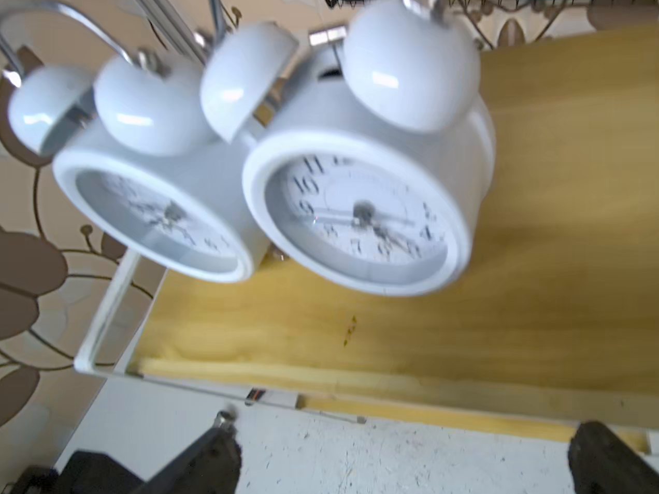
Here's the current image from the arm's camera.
### Pixel (448, 441) or pixel (495, 289), which one's closer? Tell me briefly.
Pixel (495, 289) is nearer.

### Pixel (299, 153) or pixel (504, 417), which one's closer? Tell me briefly.
Pixel (299, 153) is nearer.

### Pixel (171, 360) or pixel (338, 51), which one's closer? Tell me briefly.
Pixel (338, 51) is nearer.

### does pixel (333, 169) sit further than 60 mm away from the lens
Write 1 for yes and 0 for no.
1

